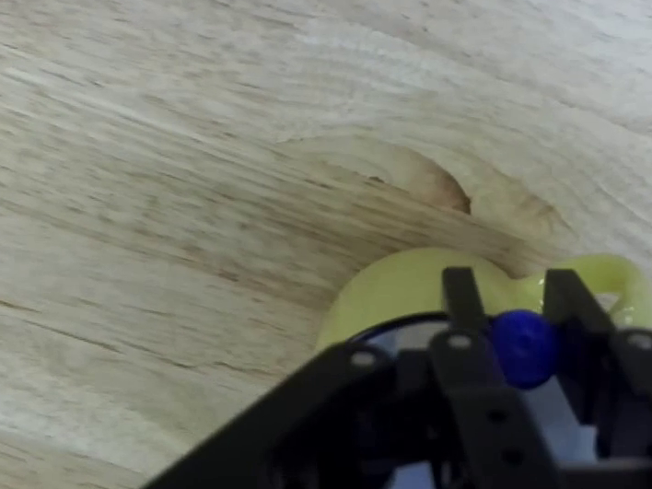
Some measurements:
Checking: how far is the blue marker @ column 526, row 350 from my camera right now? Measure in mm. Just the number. 145
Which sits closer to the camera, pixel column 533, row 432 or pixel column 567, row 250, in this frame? pixel column 533, row 432
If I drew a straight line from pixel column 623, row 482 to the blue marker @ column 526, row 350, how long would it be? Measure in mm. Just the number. 56
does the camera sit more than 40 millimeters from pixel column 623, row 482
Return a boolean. True
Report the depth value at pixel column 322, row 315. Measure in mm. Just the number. 271
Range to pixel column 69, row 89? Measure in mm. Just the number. 255
